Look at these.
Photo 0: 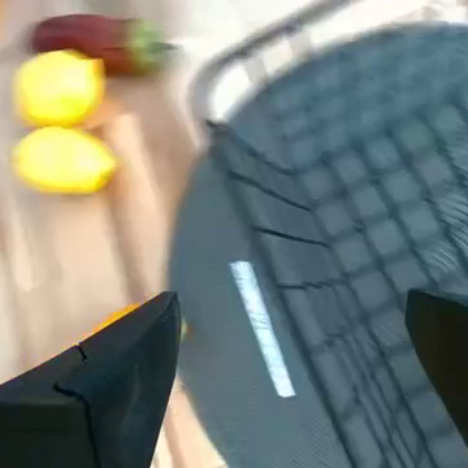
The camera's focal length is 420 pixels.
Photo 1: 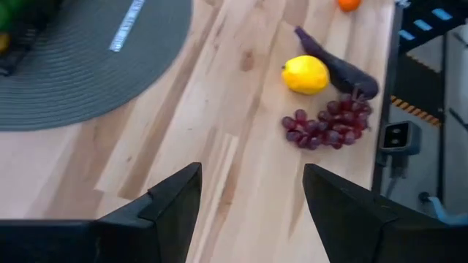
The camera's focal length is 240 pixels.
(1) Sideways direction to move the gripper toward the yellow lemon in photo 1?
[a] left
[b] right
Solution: b
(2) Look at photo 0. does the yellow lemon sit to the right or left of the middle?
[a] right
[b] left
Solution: b
